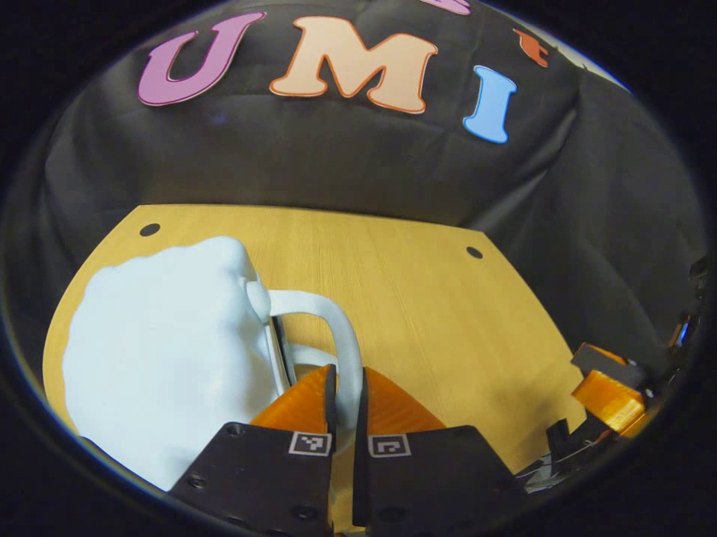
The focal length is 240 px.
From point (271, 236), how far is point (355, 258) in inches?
7.27

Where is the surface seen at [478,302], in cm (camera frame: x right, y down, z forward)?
(25.3, 8.0, 45.5)

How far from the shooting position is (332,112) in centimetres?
39.5

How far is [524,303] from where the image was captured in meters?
0.49

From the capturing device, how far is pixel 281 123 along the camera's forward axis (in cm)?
39.2

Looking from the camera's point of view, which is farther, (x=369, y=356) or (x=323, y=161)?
(x=323, y=161)

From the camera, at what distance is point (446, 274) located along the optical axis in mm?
507

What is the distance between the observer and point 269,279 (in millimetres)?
382

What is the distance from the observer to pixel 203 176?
0.45 meters

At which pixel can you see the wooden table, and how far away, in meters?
(412, 291), 0.438 meters

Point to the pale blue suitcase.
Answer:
(160,350)

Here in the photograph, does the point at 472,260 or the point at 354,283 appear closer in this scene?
the point at 354,283

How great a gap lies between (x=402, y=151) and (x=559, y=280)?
2.015 ft

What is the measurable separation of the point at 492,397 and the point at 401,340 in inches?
7.50

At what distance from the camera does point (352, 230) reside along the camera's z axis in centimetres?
56.0

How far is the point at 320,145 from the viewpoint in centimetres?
45.2

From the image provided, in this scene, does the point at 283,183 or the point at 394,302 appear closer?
the point at 394,302

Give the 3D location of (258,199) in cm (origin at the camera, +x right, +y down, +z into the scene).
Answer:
(-24.7, -19.7, 53.6)

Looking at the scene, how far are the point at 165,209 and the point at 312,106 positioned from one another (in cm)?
47.8
